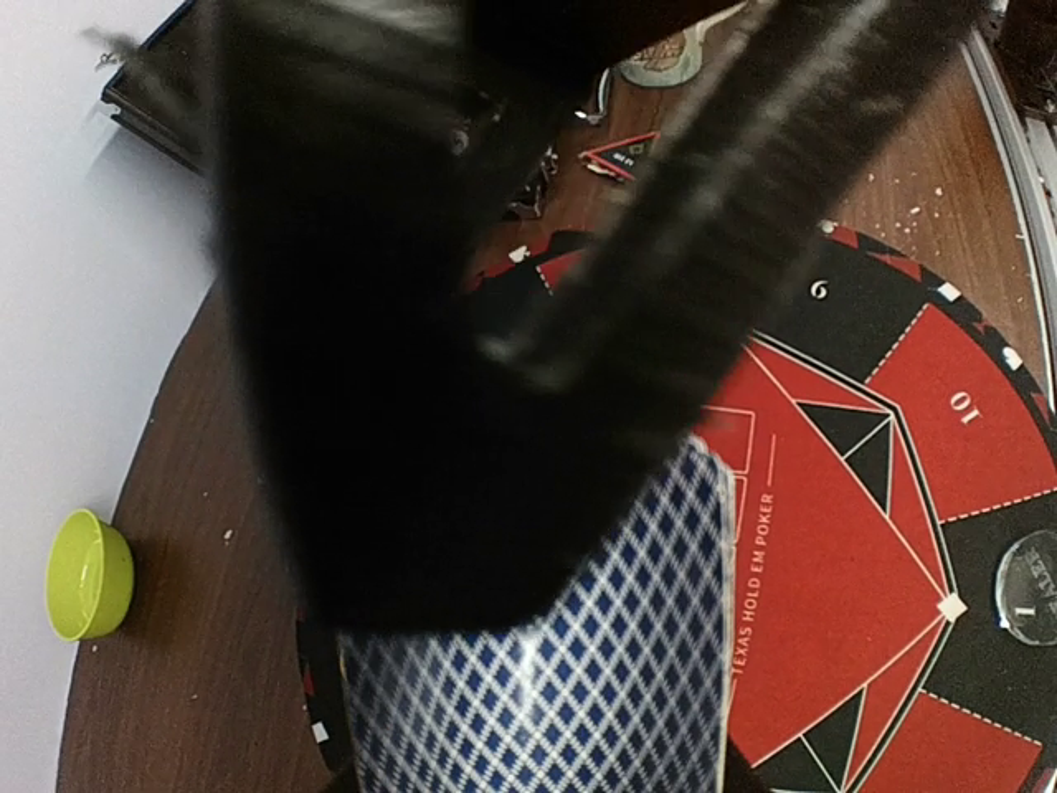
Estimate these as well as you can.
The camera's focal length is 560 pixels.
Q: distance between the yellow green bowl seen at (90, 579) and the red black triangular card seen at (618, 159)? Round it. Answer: 57 cm
